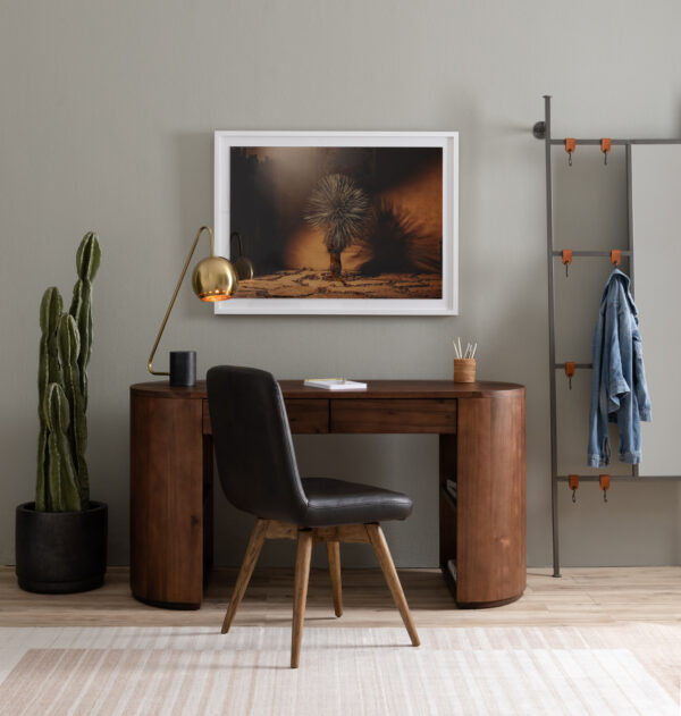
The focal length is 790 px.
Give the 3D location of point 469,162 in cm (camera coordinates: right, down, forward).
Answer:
(54, -82, 329)

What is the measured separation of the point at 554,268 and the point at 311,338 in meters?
1.06

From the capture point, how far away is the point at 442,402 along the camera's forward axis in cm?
277

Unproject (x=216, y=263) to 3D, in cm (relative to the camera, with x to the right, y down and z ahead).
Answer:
(-44, -34, 281)

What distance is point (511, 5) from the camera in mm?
3279

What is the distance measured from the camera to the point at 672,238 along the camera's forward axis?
3.21m

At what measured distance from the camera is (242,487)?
2414 millimetres

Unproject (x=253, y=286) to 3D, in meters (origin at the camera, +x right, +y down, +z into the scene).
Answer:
(-0.36, -0.30, 3.28)

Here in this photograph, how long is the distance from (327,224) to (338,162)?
258 millimetres

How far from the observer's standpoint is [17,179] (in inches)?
128

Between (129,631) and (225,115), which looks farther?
(225,115)

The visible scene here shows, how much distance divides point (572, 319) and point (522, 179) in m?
0.62

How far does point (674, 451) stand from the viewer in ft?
10.5

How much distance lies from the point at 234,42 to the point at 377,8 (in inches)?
24.1

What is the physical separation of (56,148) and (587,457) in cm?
255

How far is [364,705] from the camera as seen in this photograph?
2.05 metres

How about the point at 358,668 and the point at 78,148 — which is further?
the point at 78,148

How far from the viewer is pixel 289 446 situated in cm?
227

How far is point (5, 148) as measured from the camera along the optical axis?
3.26 m

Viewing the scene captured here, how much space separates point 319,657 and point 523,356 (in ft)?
5.12
